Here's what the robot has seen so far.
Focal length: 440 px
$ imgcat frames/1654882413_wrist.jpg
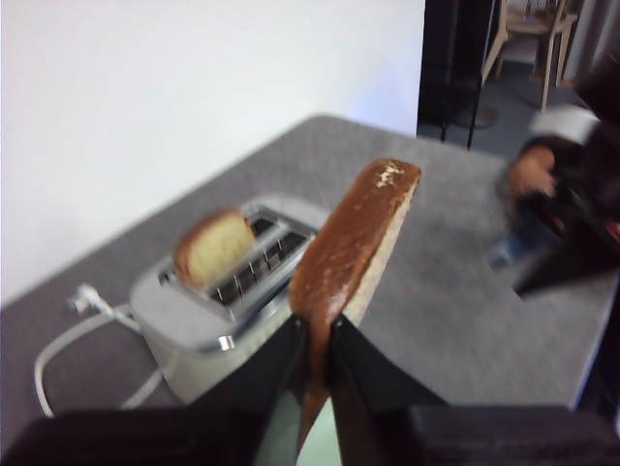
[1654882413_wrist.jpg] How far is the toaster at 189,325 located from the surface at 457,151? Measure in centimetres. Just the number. 78.8
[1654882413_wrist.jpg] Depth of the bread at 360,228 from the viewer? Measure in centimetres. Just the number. 13.3
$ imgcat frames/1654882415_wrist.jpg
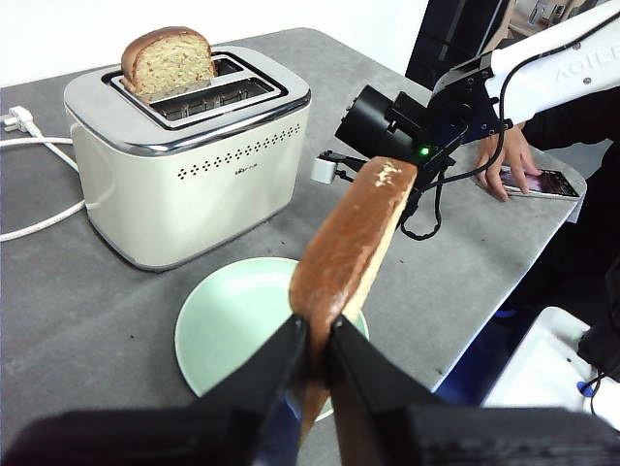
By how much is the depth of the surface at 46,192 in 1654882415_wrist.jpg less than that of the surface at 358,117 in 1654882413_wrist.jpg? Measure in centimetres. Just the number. 90.8
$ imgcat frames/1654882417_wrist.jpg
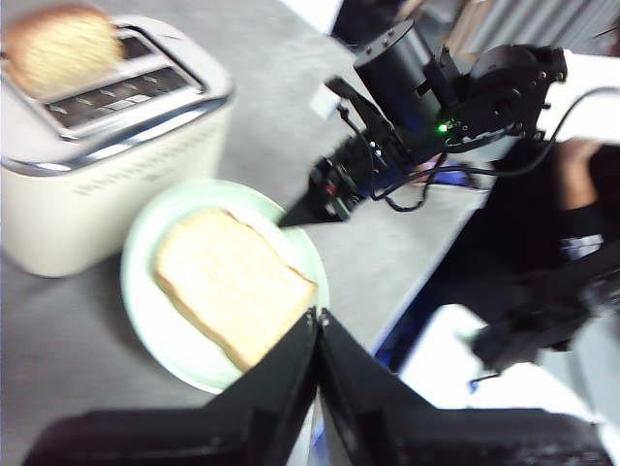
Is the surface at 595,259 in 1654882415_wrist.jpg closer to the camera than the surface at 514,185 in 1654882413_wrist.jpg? Nope
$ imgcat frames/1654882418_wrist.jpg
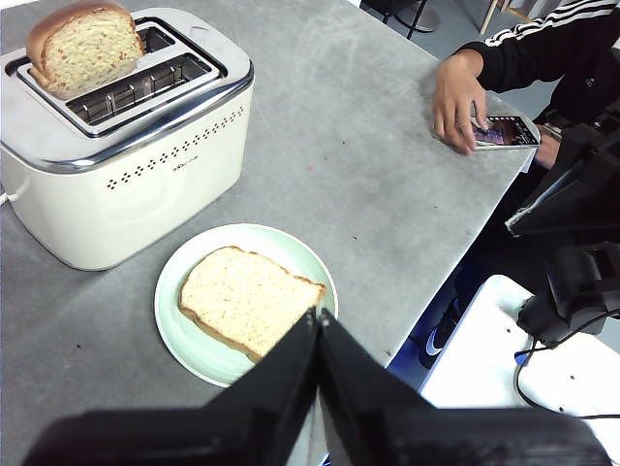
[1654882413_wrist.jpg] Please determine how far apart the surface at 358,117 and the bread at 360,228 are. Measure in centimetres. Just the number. 140.8
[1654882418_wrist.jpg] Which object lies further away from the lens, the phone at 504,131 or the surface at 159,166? phone at 504,131
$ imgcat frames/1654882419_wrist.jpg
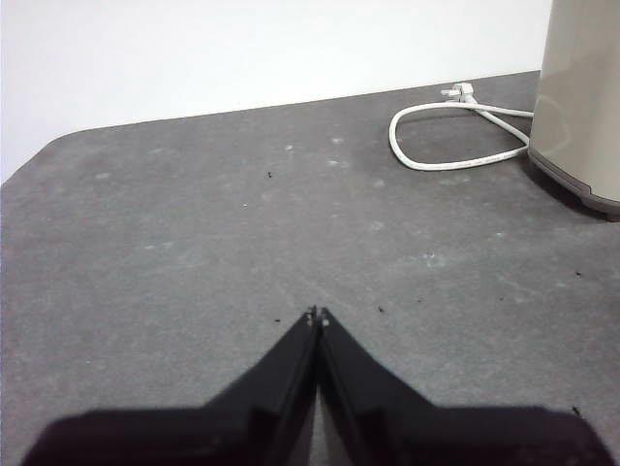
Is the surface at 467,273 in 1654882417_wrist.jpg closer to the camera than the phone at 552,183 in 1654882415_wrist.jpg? Nope
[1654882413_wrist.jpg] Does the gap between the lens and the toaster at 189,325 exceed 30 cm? Yep
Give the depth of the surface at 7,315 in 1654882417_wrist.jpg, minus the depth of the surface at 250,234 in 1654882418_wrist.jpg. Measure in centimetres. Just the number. -11.9
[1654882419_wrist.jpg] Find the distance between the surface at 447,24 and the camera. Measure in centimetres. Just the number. 73.1
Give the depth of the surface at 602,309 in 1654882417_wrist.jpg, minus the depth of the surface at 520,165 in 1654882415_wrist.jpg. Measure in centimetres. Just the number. -32.4
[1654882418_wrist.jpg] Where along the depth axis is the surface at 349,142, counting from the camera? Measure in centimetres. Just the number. 71.5
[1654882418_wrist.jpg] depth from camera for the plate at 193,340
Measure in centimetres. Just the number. 46.2
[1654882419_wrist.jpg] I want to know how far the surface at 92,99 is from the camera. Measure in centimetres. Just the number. 70.4
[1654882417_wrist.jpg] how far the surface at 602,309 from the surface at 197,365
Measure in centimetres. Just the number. 40.4
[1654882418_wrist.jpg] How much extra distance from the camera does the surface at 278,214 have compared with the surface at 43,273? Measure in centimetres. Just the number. 12.3
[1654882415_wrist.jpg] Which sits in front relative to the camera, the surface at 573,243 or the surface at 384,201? surface at 384,201
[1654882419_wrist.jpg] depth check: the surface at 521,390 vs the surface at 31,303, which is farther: surface at 31,303
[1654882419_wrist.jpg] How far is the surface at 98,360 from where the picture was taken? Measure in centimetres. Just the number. 29.8
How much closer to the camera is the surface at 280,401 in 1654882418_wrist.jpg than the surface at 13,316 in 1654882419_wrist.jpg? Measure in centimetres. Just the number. 26.7
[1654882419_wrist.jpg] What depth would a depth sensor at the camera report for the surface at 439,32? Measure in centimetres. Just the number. 73.6
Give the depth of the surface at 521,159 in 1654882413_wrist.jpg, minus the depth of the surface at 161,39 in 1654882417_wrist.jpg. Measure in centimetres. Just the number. 39.4
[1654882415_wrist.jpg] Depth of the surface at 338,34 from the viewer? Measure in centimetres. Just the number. 134.6
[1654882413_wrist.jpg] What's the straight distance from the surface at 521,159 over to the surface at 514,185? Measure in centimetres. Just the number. 8.8
